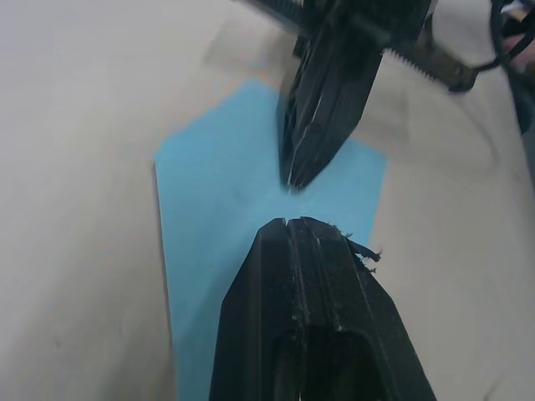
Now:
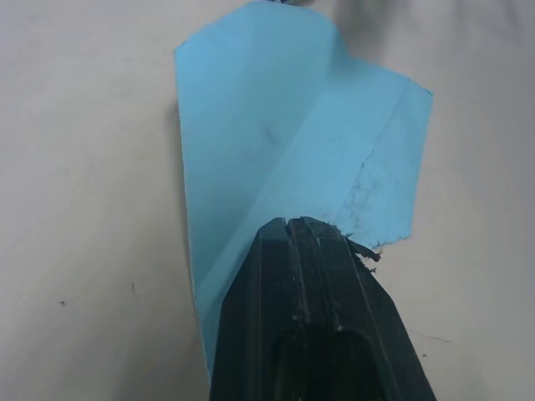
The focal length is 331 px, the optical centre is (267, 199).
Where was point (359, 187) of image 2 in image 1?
hidden
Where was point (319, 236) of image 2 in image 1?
on the gripper
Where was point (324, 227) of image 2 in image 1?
on the gripper
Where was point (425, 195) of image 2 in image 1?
hidden
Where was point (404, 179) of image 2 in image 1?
hidden
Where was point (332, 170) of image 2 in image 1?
hidden
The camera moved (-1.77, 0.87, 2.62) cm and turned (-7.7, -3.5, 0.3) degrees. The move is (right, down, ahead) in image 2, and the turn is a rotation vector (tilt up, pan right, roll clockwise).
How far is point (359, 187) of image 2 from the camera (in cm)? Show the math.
Match in image 1: hidden, so can't triangulate
Estimated depth ≈ 11.4 cm
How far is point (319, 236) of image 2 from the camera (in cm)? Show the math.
Match in image 1: it moves with the camera, so can't triangulate
Estimated depth ≈ 7.4 cm
